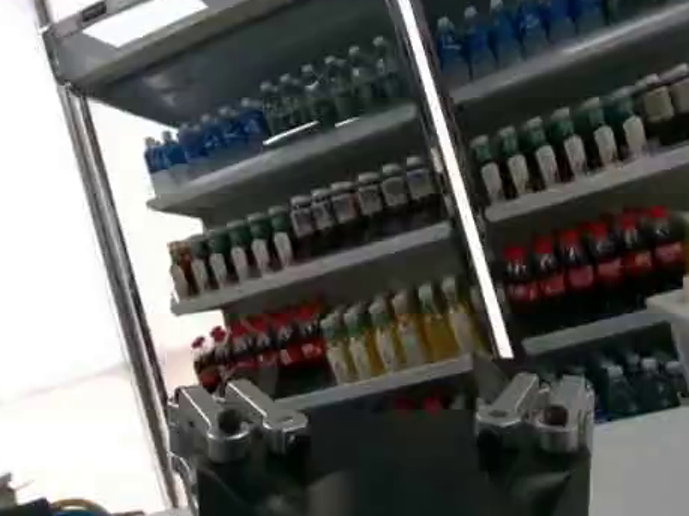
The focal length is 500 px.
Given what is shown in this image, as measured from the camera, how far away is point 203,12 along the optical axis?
1.41m

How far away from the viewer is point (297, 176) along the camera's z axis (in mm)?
1690

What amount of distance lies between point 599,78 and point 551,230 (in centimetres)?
45.7

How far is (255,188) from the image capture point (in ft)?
5.60

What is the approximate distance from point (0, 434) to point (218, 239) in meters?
2.02

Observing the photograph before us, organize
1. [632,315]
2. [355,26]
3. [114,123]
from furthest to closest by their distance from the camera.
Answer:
[114,123]
[355,26]
[632,315]

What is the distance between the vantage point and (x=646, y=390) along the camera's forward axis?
3.949 ft

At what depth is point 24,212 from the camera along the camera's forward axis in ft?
8.34

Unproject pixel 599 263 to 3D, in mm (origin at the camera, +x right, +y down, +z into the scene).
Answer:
(655, 13, 1243)

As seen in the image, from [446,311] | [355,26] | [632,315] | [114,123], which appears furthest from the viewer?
[114,123]

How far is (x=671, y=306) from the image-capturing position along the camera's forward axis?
94.4 cm

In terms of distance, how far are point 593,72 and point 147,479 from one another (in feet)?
8.20

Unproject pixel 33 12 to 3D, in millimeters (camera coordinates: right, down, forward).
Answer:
(-1507, -1190, 2464)

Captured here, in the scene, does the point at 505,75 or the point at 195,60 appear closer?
the point at 505,75

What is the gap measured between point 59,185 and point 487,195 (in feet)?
7.05

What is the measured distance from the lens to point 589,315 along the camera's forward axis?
1.25 meters

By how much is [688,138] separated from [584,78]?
325 millimetres

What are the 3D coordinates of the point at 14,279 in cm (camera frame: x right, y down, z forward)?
(-168.1, 11.1, 258.0)

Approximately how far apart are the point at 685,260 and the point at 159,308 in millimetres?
2045

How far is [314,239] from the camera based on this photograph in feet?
4.92

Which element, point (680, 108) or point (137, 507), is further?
point (137, 507)

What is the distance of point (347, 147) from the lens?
1.51m
